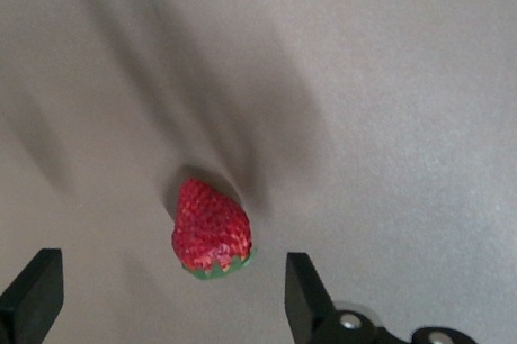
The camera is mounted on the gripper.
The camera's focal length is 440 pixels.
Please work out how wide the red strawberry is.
Probably around 1.1 inches.

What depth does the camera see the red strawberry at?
I'd estimate 6.4 inches.

